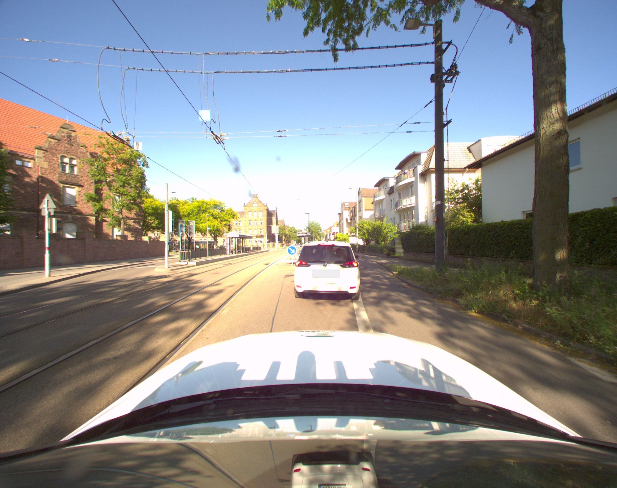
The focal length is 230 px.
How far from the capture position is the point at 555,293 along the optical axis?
14.7ft

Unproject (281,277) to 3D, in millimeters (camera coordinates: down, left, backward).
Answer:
(1589, 1474, -10811)

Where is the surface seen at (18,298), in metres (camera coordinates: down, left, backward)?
(1.74, 9.21, -7.23)

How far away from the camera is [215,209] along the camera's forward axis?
59.3m

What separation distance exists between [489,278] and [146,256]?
3471 cm

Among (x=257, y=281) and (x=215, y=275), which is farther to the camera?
(x=215, y=275)

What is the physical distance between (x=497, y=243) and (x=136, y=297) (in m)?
13.6

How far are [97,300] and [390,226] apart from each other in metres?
27.0

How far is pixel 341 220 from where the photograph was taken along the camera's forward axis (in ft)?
234

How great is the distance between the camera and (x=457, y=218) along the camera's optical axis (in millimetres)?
17192

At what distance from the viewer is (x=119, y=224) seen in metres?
32.0

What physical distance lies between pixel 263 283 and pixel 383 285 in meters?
4.60

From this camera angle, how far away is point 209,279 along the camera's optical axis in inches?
420

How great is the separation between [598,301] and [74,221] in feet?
150

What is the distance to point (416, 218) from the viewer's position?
25.4 metres

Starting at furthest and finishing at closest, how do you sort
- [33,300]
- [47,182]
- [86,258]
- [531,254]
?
[47,182]
[86,258]
[33,300]
[531,254]

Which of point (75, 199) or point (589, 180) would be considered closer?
point (589, 180)

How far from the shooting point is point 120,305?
613cm

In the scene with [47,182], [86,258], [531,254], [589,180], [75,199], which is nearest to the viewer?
[531,254]

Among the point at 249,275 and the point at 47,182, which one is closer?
the point at 249,275

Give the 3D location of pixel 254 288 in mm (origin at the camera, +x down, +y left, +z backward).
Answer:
(1594, 2064, -8101)

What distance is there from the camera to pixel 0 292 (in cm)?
774

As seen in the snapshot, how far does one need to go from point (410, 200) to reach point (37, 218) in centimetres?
4520
